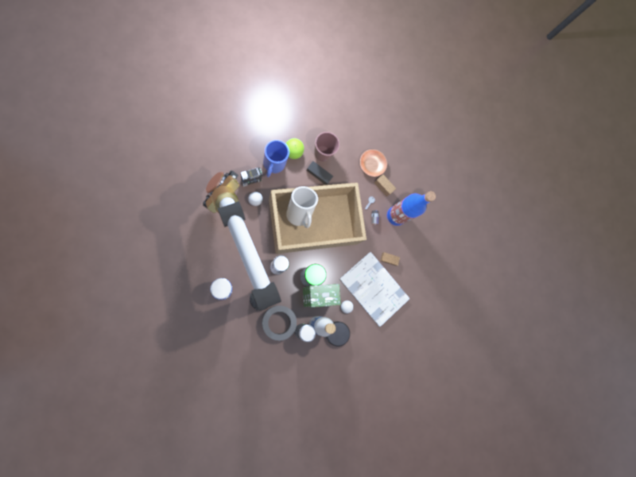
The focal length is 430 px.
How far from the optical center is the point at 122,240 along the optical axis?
4.652ft

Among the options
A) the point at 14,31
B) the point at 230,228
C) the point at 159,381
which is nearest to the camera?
the point at 230,228

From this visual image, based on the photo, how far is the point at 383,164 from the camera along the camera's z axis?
1611mm

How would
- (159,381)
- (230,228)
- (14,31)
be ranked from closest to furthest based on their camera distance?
(230,228), (159,381), (14,31)

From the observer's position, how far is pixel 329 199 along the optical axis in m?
1.56

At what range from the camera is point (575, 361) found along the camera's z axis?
1.64 meters

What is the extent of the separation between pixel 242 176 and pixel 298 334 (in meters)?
0.56

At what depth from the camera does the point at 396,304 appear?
5.046 ft

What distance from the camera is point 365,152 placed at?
1.59 meters

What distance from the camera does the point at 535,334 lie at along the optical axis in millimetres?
1631

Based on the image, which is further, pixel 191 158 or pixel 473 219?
pixel 473 219

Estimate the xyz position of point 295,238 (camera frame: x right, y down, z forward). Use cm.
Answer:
(-8.1, 0.1, 151.9)

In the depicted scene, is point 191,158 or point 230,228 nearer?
point 230,228

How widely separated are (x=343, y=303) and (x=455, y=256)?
480mm

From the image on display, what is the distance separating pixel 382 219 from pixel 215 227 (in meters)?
0.61

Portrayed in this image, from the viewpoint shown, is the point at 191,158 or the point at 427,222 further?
the point at 427,222

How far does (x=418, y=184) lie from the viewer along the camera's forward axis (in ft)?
5.38

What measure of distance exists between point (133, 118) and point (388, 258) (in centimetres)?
102.8

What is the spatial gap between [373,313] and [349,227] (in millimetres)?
321

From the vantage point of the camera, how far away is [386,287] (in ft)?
5.06

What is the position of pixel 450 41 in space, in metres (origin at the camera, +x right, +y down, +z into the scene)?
(0.550, -0.818, 1.766)

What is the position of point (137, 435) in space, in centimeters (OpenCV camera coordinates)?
(-56.9, 61.9, 133.7)

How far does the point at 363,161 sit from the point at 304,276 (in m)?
0.51
